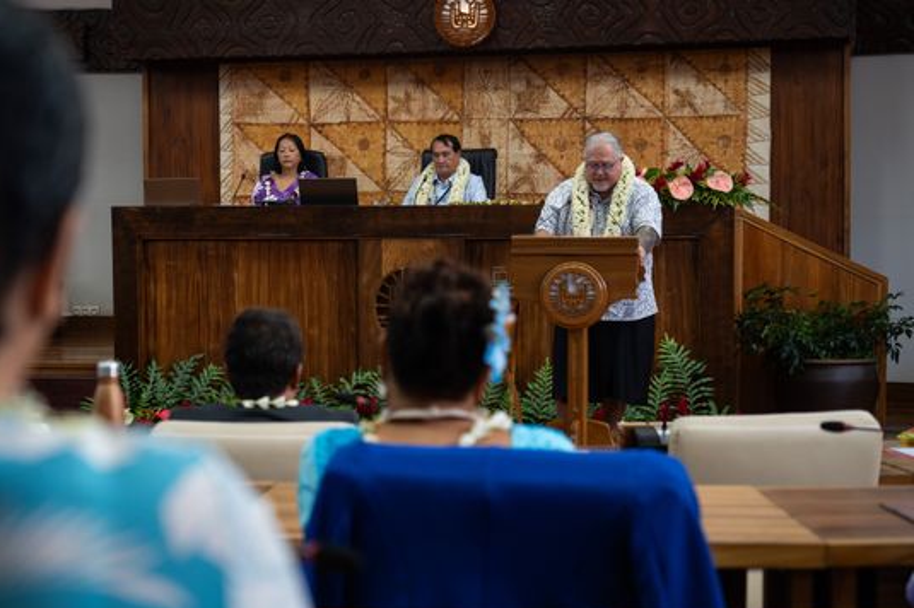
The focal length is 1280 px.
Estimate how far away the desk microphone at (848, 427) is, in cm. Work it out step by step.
Edges: (820, 427), (880, 427)
Real size across the view ≈ 11.1 cm
Size in the image = 880 − 820 = 60 px
Depth = focal length × real size / size in the image = 1280 × 11.1 / 60 = 236.8 cm
